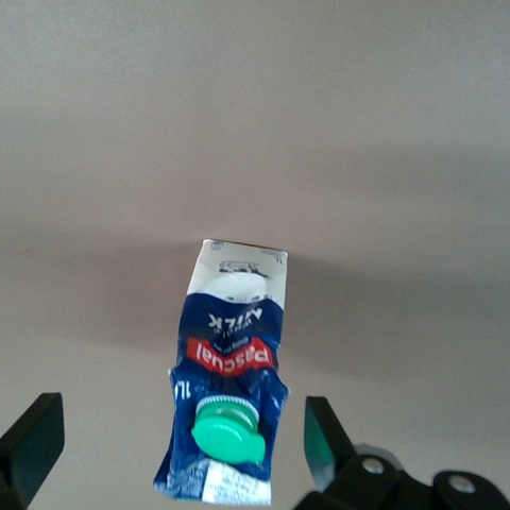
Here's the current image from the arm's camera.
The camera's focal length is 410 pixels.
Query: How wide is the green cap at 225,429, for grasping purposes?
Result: 3.0 centimetres
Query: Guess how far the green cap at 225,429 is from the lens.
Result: 18.8 centimetres
